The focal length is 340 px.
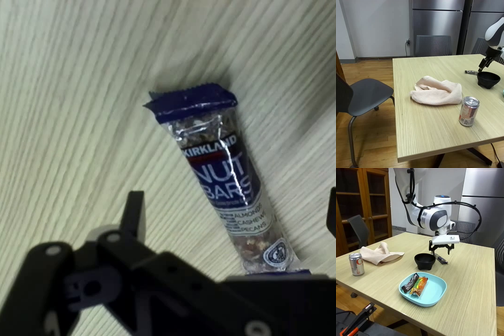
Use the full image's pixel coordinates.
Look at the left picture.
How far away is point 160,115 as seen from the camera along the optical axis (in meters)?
0.174

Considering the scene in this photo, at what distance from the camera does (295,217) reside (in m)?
0.221

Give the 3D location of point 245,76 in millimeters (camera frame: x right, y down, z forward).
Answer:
(40, -46, 172)

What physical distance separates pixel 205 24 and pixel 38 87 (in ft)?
0.319

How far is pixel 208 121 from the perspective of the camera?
168mm

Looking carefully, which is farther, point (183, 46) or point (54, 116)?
point (54, 116)

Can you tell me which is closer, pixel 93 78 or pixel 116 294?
pixel 116 294

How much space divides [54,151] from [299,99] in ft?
0.484

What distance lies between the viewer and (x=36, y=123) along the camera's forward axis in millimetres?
204

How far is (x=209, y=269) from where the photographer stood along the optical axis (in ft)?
0.855

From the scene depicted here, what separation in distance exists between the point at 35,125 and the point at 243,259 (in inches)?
6.18

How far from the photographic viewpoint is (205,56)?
16.9 centimetres

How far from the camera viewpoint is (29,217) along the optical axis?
0.253 meters

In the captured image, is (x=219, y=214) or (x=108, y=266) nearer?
(x=108, y=266)

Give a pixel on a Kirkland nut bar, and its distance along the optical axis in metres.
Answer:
[230,181], 0.182 metres

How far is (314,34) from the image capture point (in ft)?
0.515

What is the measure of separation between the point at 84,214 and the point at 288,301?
0.599ft

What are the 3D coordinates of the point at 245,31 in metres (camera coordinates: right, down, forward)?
(0.037, -0.065, 0.160)
